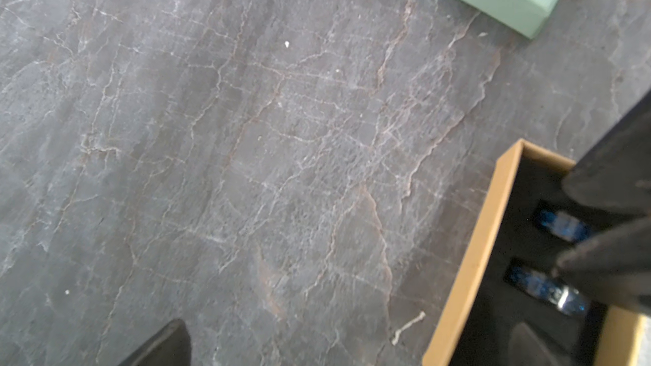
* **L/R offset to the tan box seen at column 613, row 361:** Right by 7.4 cm.
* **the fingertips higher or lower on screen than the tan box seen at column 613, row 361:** Higher.
